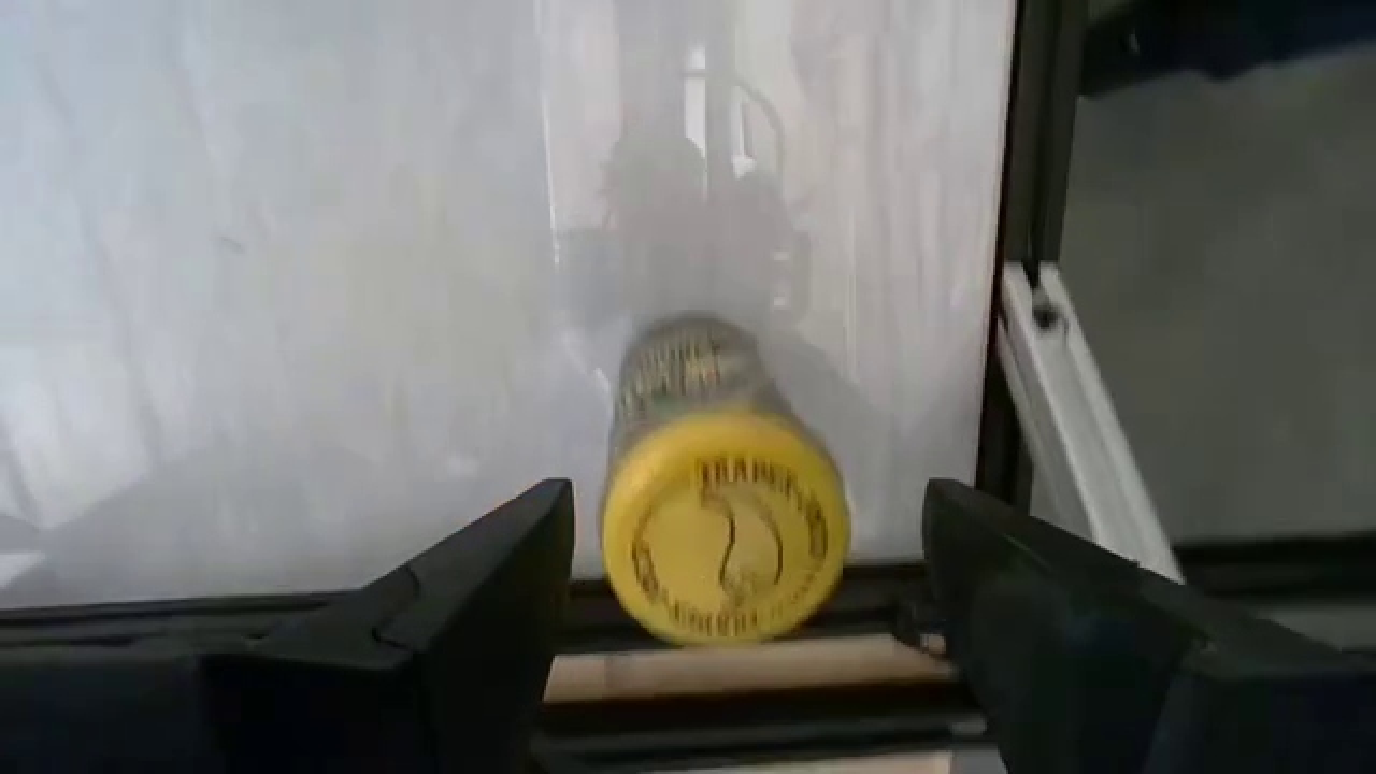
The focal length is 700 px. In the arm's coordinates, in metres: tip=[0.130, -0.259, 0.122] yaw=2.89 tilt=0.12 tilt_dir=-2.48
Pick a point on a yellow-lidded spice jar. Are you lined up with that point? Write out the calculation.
Yellow-lidded spice jar: pixel (721, 517)
Going straight down, the gripper lands at: (742, 473)
Gap right in the picture ≈ -0.004 m
Gap up in the picture ≈ -0.009 m
Picture right, in the arm's axes = (cos(yaw), sin(yaw)) = (cos(2.89), sin(2.89)) = (-0.969, 0.249)
Picture up, in the arm's axes = (-sin(yaw), cos(yaw)) = (-0.249, -0.969)
Move = gap right × picture right + gap up × picture up = -0.004 × (-0.969, 0.249) + (-0.009) × (-0.249, -0.969) = (0.006, 0.008) m
Goal = tip + move = (0.130, -0.259) + (0.006, 0.008) = (0.136, -0.251) m
Length of the move = √(0.006² + 0.008²) = 0.010 m
Lined up (within 0.02 m)? 0.010 < 0.02, so yes
